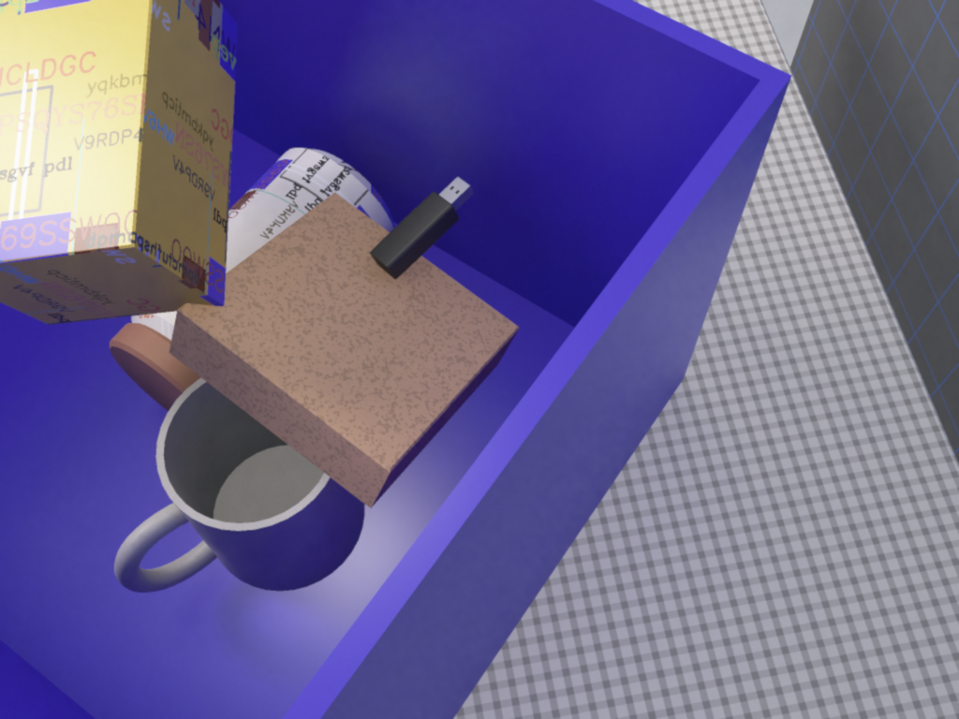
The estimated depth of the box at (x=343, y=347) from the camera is 0.411 metres.
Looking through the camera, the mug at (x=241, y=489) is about 0.501 metres away.
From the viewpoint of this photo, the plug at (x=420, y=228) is 0.433 metres away.
